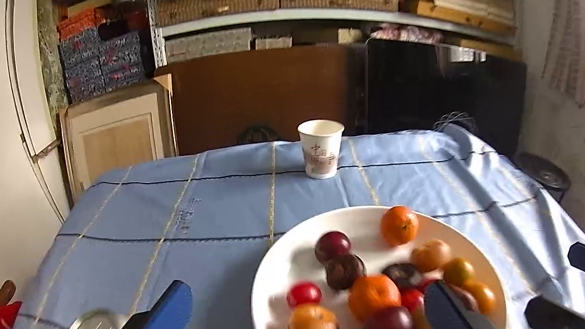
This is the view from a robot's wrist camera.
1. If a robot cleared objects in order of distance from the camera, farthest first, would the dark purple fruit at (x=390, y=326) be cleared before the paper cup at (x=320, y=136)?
No
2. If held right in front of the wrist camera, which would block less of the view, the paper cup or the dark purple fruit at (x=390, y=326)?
The dark purple fruit
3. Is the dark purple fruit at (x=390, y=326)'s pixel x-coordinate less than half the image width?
No
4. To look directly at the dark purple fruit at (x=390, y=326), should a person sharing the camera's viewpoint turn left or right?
Right
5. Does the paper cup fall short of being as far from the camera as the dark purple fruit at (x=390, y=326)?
No
